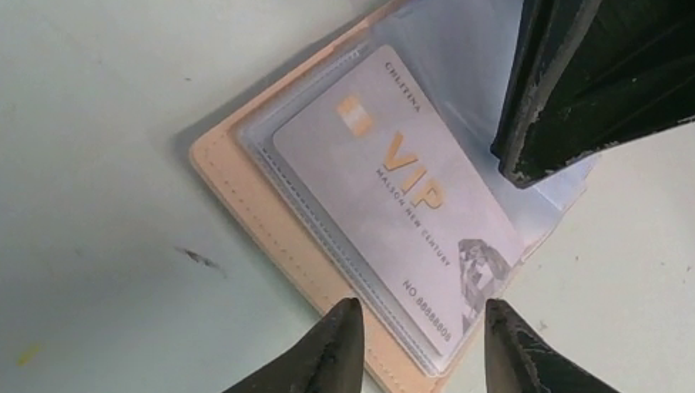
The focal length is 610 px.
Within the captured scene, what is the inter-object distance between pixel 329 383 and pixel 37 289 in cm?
8.2

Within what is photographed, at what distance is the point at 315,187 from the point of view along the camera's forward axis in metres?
0.175

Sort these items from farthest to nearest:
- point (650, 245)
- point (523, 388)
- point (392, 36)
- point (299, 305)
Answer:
point (650, 245) > point (392, 36) > point (299, 305) > point (523, 388)

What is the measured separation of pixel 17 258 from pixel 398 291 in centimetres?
9.6

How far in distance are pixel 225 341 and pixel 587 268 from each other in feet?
0.517

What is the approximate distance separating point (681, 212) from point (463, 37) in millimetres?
165

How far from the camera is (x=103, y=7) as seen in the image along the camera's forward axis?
0.164 m

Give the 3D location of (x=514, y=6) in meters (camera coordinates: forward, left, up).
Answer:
(0.236, -0.065, 0.074)

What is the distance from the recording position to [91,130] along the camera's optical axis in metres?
0.157

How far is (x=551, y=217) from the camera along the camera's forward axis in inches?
9.21

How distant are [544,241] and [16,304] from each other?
17.0cm

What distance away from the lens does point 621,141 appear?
0.186 meters

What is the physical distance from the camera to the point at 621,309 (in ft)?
0.838

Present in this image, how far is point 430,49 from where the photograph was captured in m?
0.211

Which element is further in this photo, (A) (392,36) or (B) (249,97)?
(A) (392,36)

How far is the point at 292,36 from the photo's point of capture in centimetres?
19.2

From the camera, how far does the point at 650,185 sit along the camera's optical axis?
284mm

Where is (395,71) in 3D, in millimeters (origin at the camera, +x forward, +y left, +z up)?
(200, -16, 40)

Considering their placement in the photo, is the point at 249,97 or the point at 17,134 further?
the point at 249,97

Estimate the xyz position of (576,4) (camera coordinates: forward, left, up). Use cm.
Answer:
(15.3, -5.8, 4.9)

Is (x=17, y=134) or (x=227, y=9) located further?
(x=227, y=9)

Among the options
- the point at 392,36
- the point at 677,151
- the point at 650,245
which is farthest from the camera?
the point at 677,151
